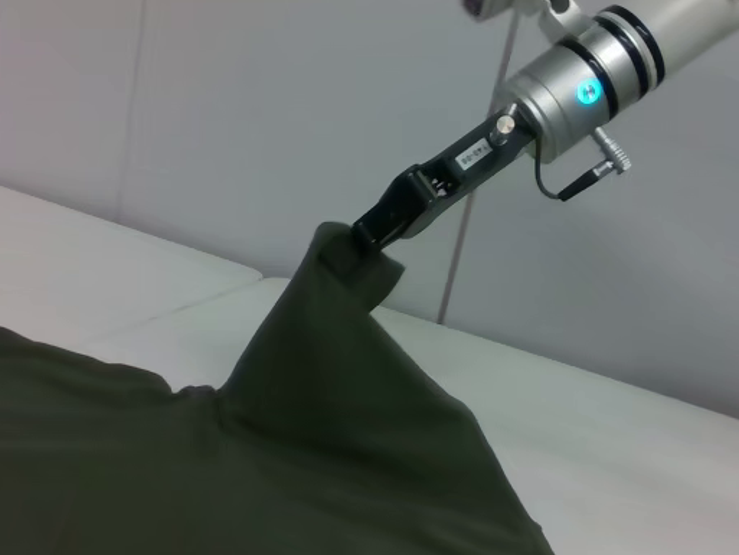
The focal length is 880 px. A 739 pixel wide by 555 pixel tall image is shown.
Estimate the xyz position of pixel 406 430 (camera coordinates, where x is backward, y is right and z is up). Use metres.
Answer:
(-0.499, 0.021, -0.087)

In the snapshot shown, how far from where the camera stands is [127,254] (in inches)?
32.20

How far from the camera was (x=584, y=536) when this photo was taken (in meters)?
0.486

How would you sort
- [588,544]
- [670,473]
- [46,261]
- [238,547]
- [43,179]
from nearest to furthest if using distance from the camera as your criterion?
[238,547] → [588,544] → [670,473] → [46,261] → [43,179]

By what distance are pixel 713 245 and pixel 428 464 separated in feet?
1.191

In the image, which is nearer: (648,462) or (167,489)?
(167,489)

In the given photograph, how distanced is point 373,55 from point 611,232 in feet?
0.858

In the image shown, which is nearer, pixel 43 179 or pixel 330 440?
pixel 330 440

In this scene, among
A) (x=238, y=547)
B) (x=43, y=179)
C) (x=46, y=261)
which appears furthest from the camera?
(x=43, y=179)

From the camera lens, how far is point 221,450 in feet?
1.565

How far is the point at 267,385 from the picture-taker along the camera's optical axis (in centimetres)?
51.1

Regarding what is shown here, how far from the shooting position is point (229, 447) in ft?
1.581

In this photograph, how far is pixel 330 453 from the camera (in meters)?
0.501

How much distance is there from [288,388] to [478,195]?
33.9 cm

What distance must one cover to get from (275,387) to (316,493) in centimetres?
7.5

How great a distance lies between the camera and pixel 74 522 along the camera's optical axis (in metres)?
0.394

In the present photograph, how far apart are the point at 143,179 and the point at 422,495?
543mm

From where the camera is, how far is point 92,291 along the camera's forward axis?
0.700m

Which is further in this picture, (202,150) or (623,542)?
(202,150)

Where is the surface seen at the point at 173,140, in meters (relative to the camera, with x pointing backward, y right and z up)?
(-0.882, -0.197, 0.138)

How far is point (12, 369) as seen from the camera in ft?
1.734

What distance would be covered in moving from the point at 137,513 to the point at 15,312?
0.272m

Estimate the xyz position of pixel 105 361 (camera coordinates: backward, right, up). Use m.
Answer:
(-0.573, -0.173, -0.055)
